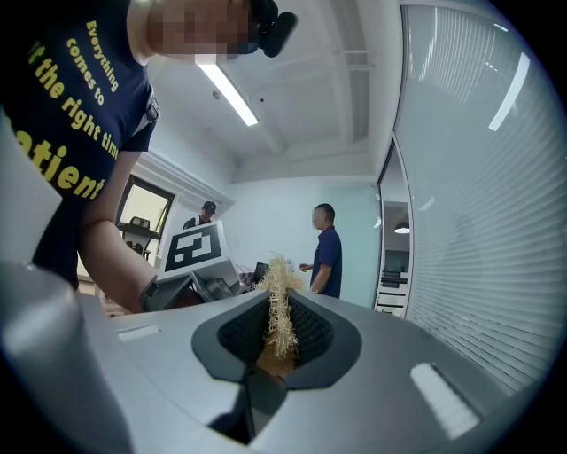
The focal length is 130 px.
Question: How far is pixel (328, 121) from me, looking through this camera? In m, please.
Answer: about 2.04 metres

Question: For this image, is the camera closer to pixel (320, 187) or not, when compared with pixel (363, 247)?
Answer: no

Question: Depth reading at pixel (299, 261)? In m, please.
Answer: about 1.92 metres

